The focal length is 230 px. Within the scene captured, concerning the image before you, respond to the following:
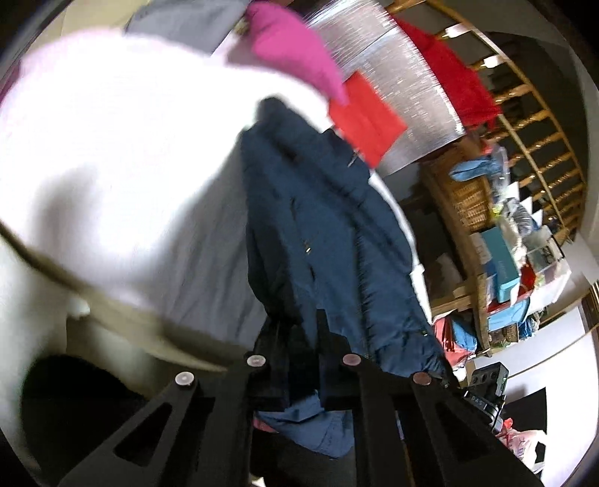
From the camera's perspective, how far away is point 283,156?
11.36 inches

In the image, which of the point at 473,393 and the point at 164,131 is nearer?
the point at 164,131

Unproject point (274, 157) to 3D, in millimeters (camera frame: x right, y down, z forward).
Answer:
(-30, -125, 270)

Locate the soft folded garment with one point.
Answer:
(292, 56)

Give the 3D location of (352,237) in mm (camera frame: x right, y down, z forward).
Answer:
(84, -30, 350)

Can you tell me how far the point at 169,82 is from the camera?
20.1 centimetres

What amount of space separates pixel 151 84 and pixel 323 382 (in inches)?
13.16

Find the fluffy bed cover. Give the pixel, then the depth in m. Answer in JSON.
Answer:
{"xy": [112, 157], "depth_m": 0.137}

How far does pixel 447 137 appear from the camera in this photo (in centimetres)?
95.6

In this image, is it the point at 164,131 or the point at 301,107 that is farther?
the point at 301,107

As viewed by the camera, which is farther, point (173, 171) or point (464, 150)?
point (464, 150)

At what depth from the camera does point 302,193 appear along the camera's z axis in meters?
0.287

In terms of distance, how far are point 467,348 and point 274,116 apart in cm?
170.6

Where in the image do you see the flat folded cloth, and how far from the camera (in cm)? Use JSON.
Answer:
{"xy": [365, 118], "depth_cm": 88.3}

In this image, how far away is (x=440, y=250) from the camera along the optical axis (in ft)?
3.718

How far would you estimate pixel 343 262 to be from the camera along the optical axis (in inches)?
11.74

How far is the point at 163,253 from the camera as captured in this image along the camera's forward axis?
162 mm

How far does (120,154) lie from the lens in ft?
0.471

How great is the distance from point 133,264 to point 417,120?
1.333m

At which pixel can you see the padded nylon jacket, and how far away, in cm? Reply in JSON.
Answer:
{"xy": [337, 239], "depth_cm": 30.9}

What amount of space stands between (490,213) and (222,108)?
115.5 centimetres
